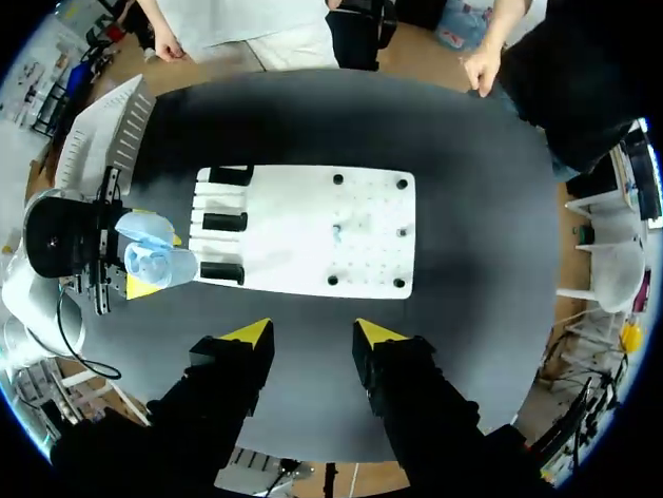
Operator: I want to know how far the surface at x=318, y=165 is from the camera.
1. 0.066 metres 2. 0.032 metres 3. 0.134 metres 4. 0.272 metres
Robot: 4.
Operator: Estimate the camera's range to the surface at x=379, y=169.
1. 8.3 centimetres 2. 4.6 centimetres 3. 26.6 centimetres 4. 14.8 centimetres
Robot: 3.
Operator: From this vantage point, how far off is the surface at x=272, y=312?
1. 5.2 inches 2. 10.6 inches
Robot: 2.
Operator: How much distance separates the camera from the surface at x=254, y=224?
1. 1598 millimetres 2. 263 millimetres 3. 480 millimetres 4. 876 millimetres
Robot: 2.
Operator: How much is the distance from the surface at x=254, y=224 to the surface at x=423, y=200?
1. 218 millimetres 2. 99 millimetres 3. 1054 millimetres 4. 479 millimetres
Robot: 1.
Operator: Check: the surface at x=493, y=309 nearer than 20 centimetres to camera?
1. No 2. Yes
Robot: 1.
